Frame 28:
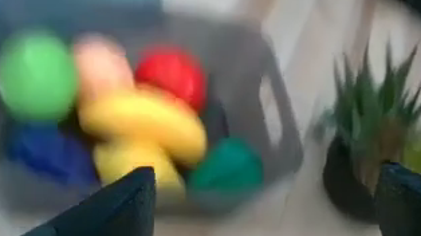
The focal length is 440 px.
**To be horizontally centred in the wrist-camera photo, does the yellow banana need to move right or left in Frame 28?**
right

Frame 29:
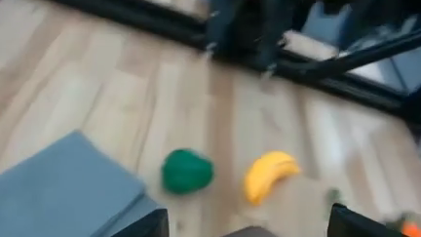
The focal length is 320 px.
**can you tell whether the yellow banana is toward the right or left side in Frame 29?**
right

